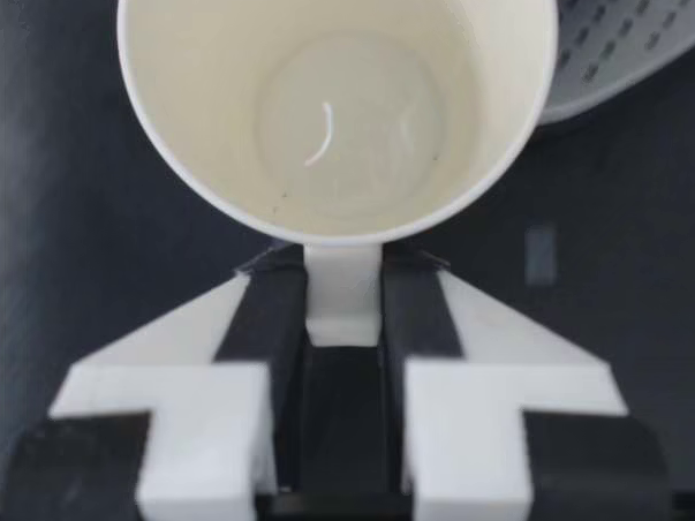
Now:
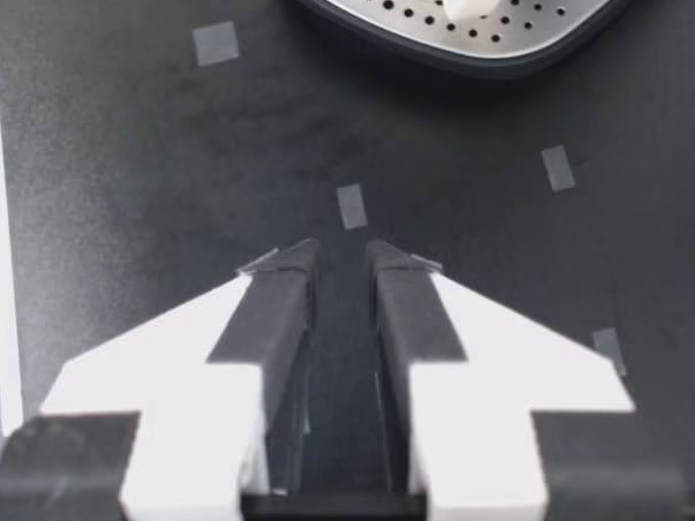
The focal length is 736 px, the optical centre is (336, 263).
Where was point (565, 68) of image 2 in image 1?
[580, 131]
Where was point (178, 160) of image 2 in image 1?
[90, 150]
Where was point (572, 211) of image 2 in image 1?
[543, 311]
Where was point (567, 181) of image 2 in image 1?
[547, 274]
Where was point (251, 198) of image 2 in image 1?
[170, 217]
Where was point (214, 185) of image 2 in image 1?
[129, 190]
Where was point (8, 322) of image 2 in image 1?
out of view
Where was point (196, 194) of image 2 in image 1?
[105, 197]
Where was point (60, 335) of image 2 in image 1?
out of view
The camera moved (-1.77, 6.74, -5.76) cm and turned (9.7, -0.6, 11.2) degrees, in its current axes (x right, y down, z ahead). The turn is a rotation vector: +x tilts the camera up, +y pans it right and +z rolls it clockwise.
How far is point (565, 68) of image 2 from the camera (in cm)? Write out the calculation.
Match in image 1: (580, 131)
Lens distortion: small
Without the rotation = (580, 131) rotated by (-9.7, 0.6, -11.2) degrees = (566, 211)
Parallax in y = 211 - 68 = 143 px
Pixels from centre = 211 - 263 = -52 px
Depth = (focal length * move down - pixels from centre * move ahead) / parallax = (736 * 6.74 - (-52) * (-5.76)) / 143 = (4960.64 - 299.52) / 143 = 4661.12 / 143 = 32.6 cm
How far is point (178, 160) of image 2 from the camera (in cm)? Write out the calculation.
Match in image 1: (90, 150)
Lens distortion: small
Without the rotation = (90, 150) rotated by (-9.7, 0.6, -11.2) degrees = (95, 323)
Parallax in y = 323 - 160 = 163 px
Pixels from centre = 323 - 263 = 60 px
Depth = (focal length * move down - pixels from centre * move ahead) / parallax = (736 * 6.74 - 60 * (-5.76)) / 163 = (4960.64 - (-345.6)) / 163 = 5306.24 / 163 = 32.6 cm
